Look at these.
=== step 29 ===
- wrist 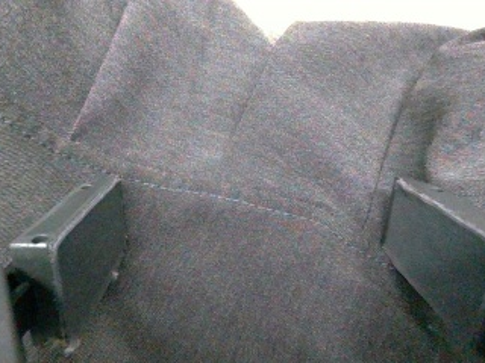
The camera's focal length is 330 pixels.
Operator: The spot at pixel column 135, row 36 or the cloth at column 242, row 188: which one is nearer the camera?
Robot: the cloth at column 242, row 188
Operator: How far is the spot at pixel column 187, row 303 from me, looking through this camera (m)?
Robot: roughly 0.088 meters
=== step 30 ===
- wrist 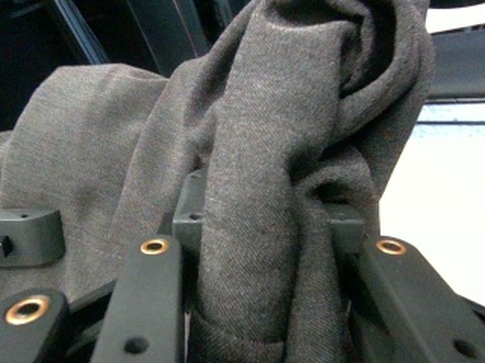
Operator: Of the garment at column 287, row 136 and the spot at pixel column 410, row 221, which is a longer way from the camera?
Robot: the spot at pixel column 410, row 221
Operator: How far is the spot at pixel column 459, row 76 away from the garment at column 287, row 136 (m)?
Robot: roughly 1.025 meters
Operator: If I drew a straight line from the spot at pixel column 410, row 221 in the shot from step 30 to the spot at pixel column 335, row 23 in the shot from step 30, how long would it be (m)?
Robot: roughly 0.363 meters
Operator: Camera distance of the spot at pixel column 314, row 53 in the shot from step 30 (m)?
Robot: roughly 0.069 meters
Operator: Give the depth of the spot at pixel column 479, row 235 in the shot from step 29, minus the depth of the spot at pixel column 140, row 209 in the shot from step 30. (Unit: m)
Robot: -0.043 meters
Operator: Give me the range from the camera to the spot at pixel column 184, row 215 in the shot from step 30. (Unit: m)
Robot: roughly 0.077 meters
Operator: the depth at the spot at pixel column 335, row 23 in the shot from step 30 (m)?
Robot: roughly 0.070 meters
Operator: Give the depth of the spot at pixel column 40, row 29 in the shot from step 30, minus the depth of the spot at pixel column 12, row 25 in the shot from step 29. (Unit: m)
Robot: 1.244 meters
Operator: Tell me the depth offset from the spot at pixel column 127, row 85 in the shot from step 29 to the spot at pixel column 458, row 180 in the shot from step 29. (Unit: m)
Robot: roughly -0.025 meters
